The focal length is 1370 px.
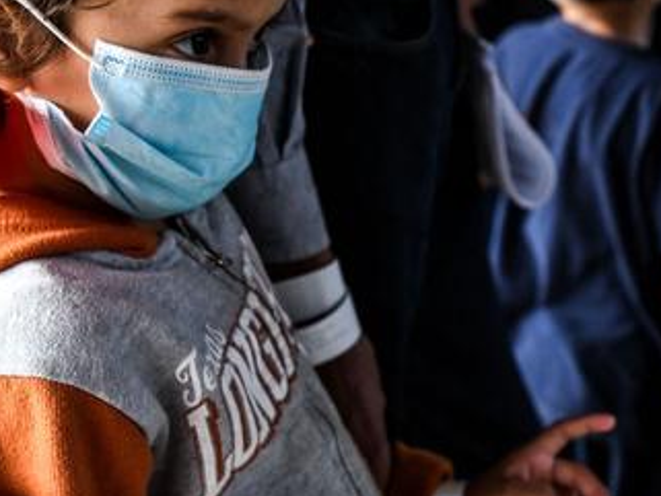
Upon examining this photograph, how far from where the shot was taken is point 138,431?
648 millimetres

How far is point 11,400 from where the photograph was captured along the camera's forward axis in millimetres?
620

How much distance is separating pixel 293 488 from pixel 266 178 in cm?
24

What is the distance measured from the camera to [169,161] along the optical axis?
746 mm

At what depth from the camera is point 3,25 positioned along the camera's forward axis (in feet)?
2.37

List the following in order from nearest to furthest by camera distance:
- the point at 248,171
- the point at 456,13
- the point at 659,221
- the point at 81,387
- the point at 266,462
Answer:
the point at 81,387 < the point at 266,462 < the point at 248,171 < the point at 456,13 < the point at 659,221

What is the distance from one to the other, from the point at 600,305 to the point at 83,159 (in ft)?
3.27

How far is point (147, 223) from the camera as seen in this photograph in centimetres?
78

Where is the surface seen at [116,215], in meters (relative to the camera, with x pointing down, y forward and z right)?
(-0.02, 0.76, -0.12)

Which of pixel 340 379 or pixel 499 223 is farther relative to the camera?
pixel 499 223

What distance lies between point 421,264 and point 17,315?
20.4 inches

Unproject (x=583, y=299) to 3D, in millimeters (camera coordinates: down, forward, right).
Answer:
(62, 1619, 301)

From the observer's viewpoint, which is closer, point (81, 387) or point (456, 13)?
point (81, 387)

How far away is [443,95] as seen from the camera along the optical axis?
1087mm

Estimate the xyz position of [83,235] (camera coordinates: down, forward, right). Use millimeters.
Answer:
(-6, 686, -120)

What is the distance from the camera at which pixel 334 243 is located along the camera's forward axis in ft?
3.50

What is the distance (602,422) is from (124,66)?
0.44 m

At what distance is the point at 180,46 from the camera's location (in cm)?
74

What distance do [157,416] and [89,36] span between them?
0.20 m

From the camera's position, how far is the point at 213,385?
0.71 meters

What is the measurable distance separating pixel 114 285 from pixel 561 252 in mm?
987

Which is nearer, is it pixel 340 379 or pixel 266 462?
pixel 266 462

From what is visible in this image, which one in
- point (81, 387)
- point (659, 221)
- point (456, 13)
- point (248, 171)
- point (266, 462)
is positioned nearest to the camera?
point (81, 387)
